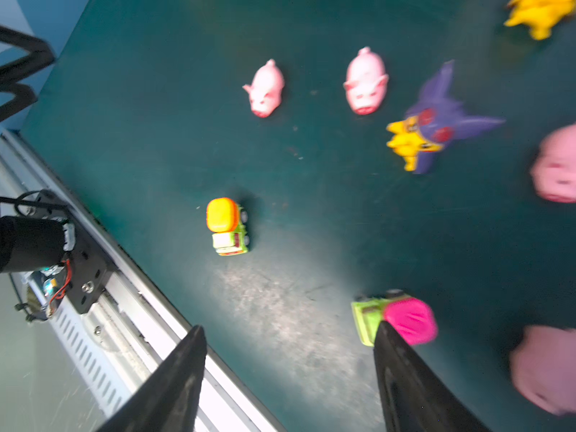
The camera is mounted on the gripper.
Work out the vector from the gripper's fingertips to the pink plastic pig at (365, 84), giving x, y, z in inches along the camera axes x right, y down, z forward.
(2.8, -5.7, 4.5)
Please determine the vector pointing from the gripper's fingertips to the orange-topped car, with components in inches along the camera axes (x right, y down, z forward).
(-2.0, -1.6, 4.8)
